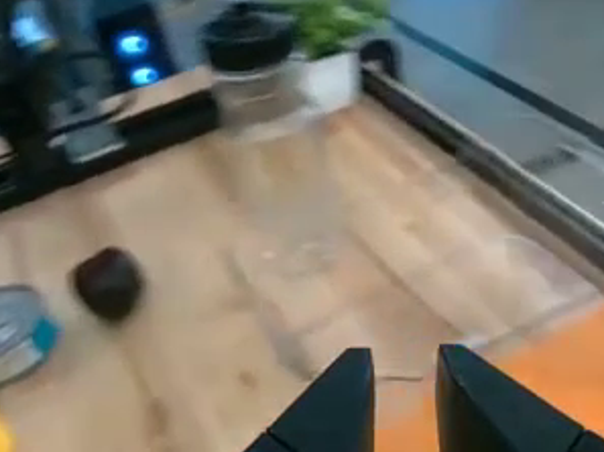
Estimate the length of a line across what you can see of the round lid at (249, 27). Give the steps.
Real span ≈ 6.0 cm
Endpoints: (203, 35), (291, 20)
Apparent span = √((291 − 203)² + (35 − 20)²) = 89 px
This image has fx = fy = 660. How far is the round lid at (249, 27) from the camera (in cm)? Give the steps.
Distance from the camera = focal length × real span / apparent span = 660 × 6.0 / 89 = 44.5 cm
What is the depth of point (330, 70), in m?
0.716
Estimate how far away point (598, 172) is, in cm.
203.3
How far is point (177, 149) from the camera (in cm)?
75.0
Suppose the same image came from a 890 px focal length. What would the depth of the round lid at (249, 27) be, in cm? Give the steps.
Distance from the camera = focal length × real span / apparent span = 890 × 6.0 / 89 = 60.0 cm
